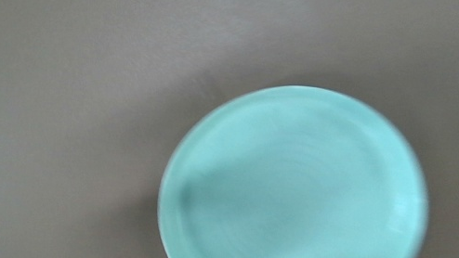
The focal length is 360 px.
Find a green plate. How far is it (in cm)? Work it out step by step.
Pixel: (293, 174)
Opposite edges: (164, 247), (418, 166)
Size in pixels = √((418 - 164)² + (247 - 166)²) = 267 px
True size ≈ 18.9 cm
Distance = focal length · true size / size in pixels = 360 · 18.9 / 267 = 25.5 cm
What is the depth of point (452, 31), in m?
0.237
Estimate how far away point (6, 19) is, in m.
0.245
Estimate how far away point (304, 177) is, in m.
0.257
